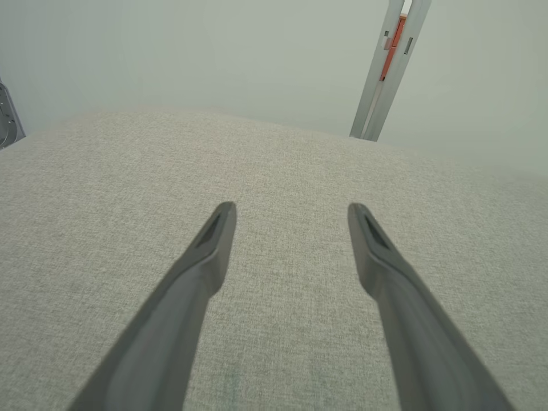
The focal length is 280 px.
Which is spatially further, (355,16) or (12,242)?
(355,16)

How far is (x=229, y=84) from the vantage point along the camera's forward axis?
27.59 inches

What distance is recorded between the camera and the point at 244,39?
63.3cm

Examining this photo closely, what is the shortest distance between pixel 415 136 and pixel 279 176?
580 millimetres

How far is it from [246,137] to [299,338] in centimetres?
27.0

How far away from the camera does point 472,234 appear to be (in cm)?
26.6

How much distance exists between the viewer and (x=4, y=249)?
0.663 feet

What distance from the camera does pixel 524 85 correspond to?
0.61 meters

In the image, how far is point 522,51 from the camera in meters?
0.57

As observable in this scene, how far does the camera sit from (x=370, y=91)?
673 millimetres

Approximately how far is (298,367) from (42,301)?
166 mm

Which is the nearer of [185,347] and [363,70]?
[185,347]

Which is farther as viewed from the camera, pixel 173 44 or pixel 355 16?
pixel 173 44

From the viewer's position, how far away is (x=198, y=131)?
0.38m

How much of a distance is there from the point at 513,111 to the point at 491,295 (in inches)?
26.96

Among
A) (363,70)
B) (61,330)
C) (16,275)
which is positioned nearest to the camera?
(61,330)

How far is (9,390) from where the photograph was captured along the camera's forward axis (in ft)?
0.47

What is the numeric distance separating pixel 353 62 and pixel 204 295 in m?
0.70

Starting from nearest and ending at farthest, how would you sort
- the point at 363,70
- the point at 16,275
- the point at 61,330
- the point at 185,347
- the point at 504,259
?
the point at 185,347, the point at 61,330, the point at 16,275, the point at 504,259, the point at 363,70

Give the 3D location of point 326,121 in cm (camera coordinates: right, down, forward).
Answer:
(14.2, -22.8, 73.5)

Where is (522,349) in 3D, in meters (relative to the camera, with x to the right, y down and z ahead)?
(0.176, 0.102, 0.184)

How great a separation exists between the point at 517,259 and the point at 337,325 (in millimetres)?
199

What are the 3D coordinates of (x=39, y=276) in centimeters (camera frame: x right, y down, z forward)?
(-15.9, 4.8, 18.9)
